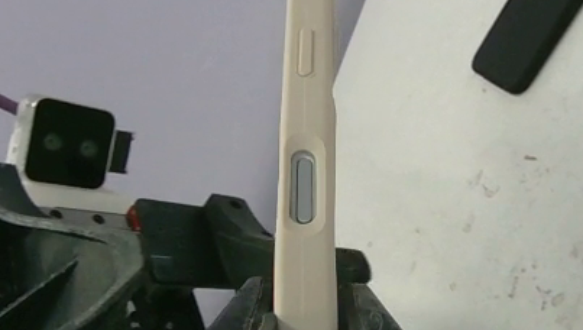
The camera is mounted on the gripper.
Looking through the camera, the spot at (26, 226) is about 22.3 cm away.
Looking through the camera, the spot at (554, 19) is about 46.3 cm away.
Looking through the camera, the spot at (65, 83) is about 74.3 cm away.
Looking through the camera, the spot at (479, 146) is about 50.2 cm away.
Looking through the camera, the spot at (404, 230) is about 55.2 cm away.
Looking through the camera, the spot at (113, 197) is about 32.2 cm away.
